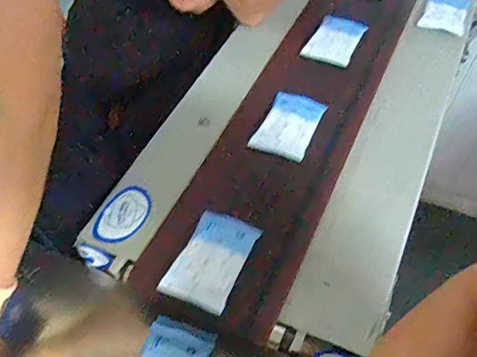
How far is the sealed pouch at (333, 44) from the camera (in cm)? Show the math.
Opposite edges: (344, 18), (320, 62)
True size ≈ 9.4 cm
Size in the image = √((344 - 320)² + (62 - 18)²) = 50 px
Focal length ≈ 480 px
Distance from the camera = focal length × true size / size in the image = 480 × 9.4 / 50 = 90.2 cm
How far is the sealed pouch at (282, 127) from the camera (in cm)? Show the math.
Opposite edges: (301, 95), (272, 154)
True size ≈ 10.5 cm
Size in the image = √((301 - 272)² + (154 - 95)²) = 66 px
Distance from the camera = focal length × true size / size in the image = 480 × 10.5 / 66 = 76.4 cm
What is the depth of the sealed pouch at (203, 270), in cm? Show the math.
Opposite edges: (231, 216), (188, 303)
True size ≈ 12.7 cm
Size in the image = √((231 - 188)² + (303 - 216)²) = 97 px
Distance from the camera = focal length × true size / size in the image = 480 × 12.7 / 97 = 62.8 cm
